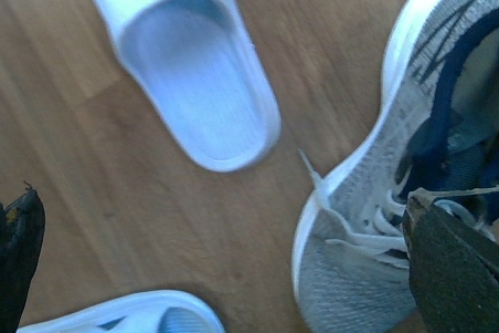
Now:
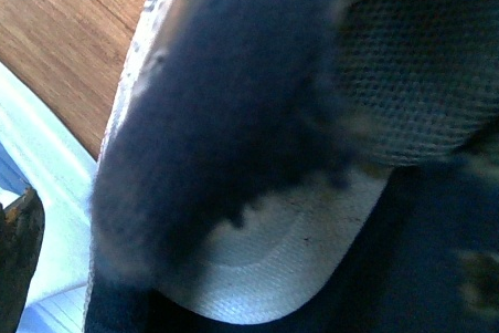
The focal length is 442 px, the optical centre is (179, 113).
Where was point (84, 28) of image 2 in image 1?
out of view
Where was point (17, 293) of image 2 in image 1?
on the gripper
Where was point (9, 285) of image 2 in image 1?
on the gripper
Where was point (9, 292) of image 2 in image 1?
on the gripper
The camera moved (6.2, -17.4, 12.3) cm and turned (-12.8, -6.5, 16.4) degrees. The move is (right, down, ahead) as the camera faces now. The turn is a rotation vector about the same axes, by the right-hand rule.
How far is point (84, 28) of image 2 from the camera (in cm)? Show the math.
In image 1: out of view, so can't triangulate
Depth ≈ 15.3 cm
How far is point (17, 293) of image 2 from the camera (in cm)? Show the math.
In image 1: it moves with the camera, so can't triangulate
Depth ≈ 8.7 cm
